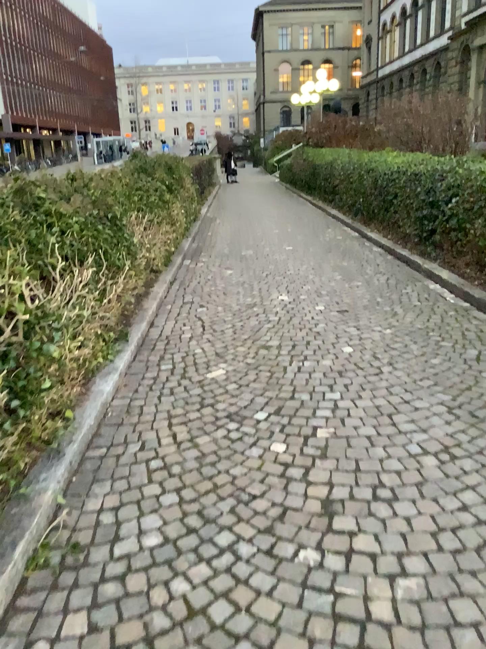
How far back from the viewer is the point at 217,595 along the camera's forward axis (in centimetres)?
183

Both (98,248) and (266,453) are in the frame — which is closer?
(266,453)

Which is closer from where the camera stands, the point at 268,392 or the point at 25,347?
the point at 25,347

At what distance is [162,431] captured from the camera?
2.97m

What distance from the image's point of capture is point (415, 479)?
2.40 m

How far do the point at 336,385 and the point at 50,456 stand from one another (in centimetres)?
175

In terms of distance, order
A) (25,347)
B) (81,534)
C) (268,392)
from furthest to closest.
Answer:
1. (268,392)
2. (25,347)
3. (81,534)

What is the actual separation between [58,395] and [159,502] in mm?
905

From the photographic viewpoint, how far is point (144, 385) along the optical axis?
11.8 ft

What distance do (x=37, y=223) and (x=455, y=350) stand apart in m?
2.95

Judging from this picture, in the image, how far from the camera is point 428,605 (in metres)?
1.75

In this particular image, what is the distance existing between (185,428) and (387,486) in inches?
45.3

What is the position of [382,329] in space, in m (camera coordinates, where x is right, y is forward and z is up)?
(1.14, 4.34, -0.10)

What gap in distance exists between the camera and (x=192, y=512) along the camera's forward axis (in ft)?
7.43

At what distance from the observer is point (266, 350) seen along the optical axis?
4055mm

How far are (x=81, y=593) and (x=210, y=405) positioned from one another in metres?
1.48

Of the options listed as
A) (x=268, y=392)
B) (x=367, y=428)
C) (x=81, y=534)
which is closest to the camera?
(x=81, y=534)

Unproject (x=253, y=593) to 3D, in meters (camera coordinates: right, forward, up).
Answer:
(0.04, 1.83, -0.94)

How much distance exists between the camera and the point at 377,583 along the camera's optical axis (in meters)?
1.84

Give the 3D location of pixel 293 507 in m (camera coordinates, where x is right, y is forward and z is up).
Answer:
(0.22, 2.26, -0.80)

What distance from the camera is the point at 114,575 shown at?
1950 mm

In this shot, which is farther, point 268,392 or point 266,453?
point 268,392

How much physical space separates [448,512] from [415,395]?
1.10 metres
